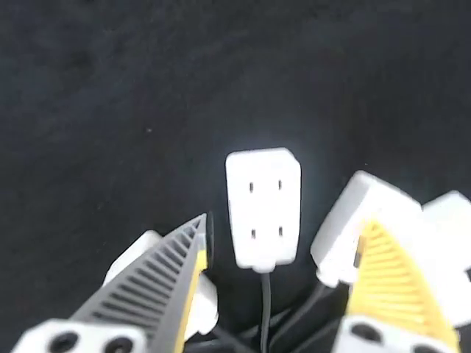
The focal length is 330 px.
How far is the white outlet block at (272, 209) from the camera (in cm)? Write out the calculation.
True size ≈ 3.0 cm
Edge pixels: (229, 213), (299, 208)
Size in pixels = √((299 − 229)² + (213 − 208)²) = 70 px
Depth = focal length × true size / size in pixels = 330 × 3.0 / 70 = 14.1 cm
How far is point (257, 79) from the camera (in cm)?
13.8
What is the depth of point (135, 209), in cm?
15.2
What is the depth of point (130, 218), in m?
0.154
